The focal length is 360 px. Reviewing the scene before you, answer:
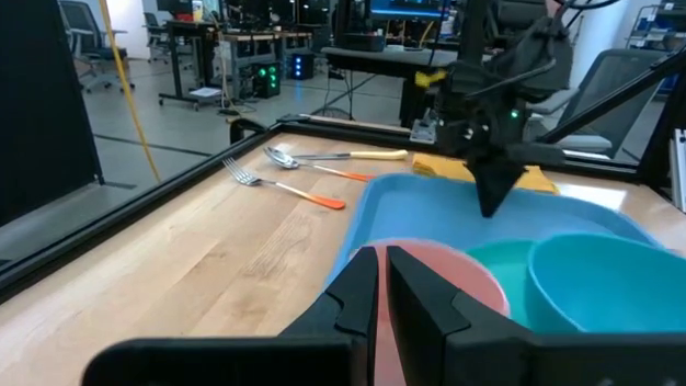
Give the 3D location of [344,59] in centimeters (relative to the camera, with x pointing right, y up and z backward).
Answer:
(0.6, 46.0, -122.7)

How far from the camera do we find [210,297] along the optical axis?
12.68 inches

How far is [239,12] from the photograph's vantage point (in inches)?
141.61

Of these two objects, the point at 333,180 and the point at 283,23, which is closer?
the point at 333,180

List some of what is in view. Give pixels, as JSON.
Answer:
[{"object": "cup", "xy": [472, 285]}]

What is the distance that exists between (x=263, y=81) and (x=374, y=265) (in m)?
3.844

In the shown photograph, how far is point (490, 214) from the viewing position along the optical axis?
462mm

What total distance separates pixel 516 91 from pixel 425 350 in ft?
1.301

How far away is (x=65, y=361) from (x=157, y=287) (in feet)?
0.276

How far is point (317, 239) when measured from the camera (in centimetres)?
41.3

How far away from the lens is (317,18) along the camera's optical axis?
4.365 m

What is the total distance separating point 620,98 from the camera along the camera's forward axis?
606mm

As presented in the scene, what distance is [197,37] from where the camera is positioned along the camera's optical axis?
11.409 ft

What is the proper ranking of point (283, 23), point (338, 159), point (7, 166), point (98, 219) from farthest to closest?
point (283, 23) → point (7, 166) → point (338, 159) → point (98, 219)

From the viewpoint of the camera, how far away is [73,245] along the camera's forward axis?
0.355 m

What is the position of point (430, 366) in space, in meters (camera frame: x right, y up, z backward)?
(0.017, -0.033, -0.067)

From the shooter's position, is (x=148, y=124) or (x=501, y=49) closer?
(x=501, y=49)

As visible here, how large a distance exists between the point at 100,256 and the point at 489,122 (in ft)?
1.468
